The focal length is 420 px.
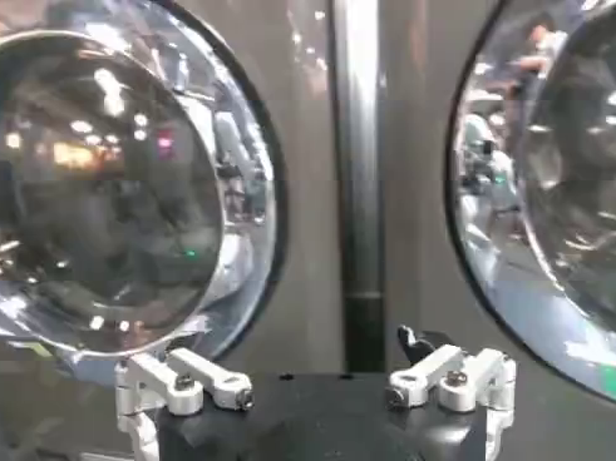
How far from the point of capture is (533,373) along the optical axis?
0.480 m

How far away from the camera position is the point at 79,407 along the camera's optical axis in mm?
693

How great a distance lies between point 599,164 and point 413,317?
0.255 metres

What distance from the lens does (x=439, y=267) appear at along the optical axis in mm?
485

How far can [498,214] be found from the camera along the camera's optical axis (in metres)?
0.452

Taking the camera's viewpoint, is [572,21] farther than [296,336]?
No

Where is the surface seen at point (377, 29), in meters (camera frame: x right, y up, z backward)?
(0.073, 0.216, -0.452)

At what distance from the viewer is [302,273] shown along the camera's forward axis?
54.5 centimetres

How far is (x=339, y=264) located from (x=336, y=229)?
48 mm

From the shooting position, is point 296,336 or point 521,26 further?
point 296,336

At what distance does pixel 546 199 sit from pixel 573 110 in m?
0.091

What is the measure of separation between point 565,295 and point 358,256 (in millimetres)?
231

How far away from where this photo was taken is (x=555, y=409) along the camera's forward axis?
480 mm

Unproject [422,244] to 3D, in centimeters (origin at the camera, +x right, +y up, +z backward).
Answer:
(13.1, -1.7, -48.8)

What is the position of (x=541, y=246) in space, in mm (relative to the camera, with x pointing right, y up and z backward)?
(247, -17, -449)

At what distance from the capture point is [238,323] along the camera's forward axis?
56.7 centimetres

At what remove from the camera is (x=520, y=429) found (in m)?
0.497

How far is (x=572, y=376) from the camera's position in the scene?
18.19 inches

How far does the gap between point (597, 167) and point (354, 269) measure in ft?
0.937

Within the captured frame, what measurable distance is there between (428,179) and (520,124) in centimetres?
10.3

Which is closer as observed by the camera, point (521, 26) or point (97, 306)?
point (521, 26)
